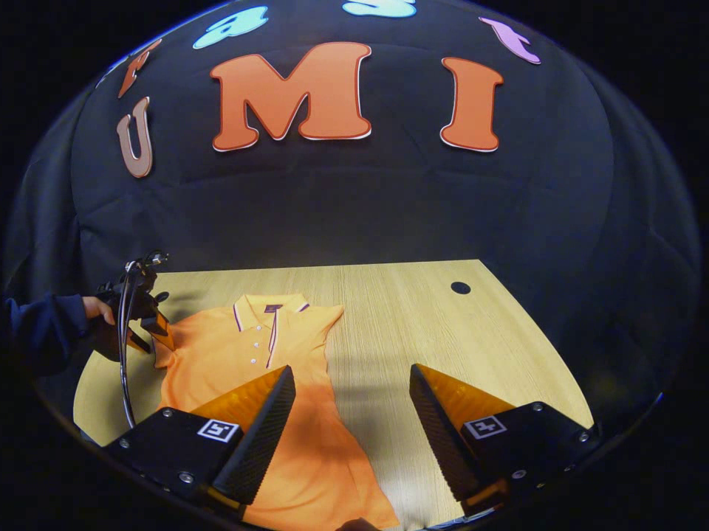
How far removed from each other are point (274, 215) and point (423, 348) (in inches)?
18.18

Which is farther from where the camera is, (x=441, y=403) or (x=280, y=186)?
(x=280, y=186)

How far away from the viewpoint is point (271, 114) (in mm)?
366

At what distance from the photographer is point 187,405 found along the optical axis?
24.1cm

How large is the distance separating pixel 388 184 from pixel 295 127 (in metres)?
0.25

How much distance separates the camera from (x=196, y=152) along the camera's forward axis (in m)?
0.40

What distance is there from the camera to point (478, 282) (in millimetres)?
579

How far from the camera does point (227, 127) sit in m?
0.37

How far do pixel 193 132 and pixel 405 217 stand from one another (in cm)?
56.8

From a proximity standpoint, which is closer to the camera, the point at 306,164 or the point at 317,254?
the point at 306,164

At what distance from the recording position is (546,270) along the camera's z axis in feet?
2.07

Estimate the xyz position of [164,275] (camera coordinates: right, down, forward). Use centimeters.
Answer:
(-62.5, 3.2, 59.6)

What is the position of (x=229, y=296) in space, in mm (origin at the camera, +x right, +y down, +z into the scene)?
(-306, 86, 519)

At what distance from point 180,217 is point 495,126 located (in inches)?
33.09

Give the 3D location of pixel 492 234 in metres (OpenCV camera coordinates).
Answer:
(0.399, -0.102, 0.595)

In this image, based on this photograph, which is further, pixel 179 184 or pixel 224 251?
pixel 224 251

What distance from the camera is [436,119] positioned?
1.274 feet

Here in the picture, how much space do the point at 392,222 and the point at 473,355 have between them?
385mm

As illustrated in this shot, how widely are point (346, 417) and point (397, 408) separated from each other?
7.8cm

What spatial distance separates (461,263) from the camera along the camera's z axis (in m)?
0.67

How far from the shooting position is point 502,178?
18.73 inches

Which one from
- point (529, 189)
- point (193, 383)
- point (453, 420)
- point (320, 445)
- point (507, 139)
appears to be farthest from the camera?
point (529, 189)

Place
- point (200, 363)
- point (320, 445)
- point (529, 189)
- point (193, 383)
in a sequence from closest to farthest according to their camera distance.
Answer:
point (320, 445) < point (193, 383) < point (200, 363) < point (529, 189)
